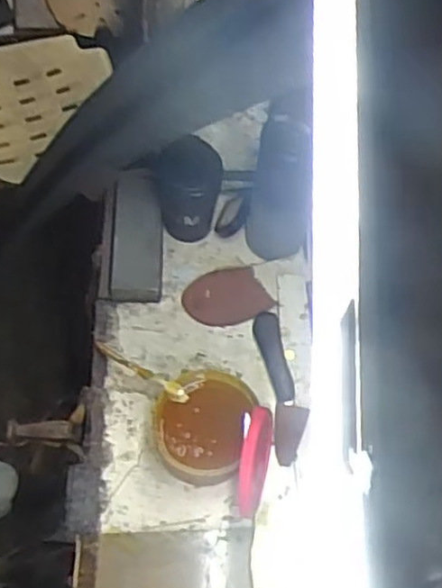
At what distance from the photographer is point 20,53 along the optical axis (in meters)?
1.569

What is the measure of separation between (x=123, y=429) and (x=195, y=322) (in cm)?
17.3

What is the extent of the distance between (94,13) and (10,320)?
0.800 metres

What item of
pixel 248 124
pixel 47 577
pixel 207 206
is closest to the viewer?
pixel 207 206

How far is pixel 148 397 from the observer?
0.843 metres

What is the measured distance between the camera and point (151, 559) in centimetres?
73.9

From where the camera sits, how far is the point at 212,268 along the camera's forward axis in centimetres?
95.2

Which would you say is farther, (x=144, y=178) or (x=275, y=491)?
(x=144, y=178)

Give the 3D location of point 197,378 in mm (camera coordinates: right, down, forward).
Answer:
(-26, 99, 777)

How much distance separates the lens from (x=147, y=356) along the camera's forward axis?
2.869 ft

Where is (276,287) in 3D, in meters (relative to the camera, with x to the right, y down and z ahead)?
(0.077, -0.008, 0.928)

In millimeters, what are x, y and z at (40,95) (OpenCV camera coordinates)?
(-395, -433, 1541)

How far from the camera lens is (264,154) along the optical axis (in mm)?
801

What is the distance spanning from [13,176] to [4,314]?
364 mm

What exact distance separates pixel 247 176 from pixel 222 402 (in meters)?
0.367

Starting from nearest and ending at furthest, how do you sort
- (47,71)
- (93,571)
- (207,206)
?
1. (93,571)
2. (207,206)
3. (47,71)

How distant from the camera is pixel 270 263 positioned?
948 mm

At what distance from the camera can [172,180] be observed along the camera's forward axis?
2.896 feet

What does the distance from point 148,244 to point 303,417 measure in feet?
1.033

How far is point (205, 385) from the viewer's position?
30.74 inches

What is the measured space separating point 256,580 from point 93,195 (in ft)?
1.918

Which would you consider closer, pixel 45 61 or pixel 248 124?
pixel 248 124

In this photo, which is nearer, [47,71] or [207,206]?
[207,206]
